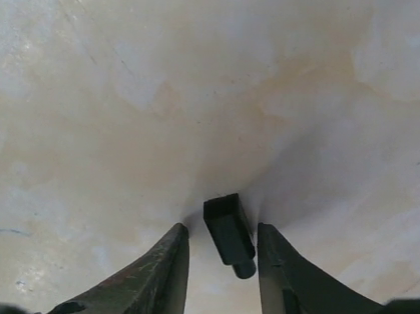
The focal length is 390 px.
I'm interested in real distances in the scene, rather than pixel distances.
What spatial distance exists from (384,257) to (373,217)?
2.4 cm

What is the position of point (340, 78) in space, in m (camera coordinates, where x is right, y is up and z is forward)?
(0.041, 0.025, 0.121)

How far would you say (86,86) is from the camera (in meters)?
0.124

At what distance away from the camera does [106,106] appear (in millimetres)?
127

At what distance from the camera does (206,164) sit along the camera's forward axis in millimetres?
138

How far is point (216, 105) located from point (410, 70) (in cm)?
6.2

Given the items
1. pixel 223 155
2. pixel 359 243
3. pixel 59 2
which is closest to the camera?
pixel 59 2

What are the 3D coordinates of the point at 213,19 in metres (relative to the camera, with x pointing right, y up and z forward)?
(0.001, 0.039, 0.113)

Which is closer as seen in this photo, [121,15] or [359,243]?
[121,15]

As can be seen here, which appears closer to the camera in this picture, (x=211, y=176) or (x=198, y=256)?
(x=211, y=176)

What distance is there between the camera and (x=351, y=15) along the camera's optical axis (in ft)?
0.366

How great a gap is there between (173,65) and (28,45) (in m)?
0.042

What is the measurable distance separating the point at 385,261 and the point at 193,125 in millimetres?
102

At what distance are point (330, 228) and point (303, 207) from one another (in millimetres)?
16

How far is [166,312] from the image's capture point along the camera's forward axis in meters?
0.091

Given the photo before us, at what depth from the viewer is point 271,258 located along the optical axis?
101mm

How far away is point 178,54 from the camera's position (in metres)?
0.118

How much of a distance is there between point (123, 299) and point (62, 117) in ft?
0.249

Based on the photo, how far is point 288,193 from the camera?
14.4cm

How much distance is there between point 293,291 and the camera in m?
0.075

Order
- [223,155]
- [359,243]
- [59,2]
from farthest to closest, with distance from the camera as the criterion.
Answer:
[359,243], [223,155], [59,2]

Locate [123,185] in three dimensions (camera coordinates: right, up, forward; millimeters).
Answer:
(-31, -10, 143)
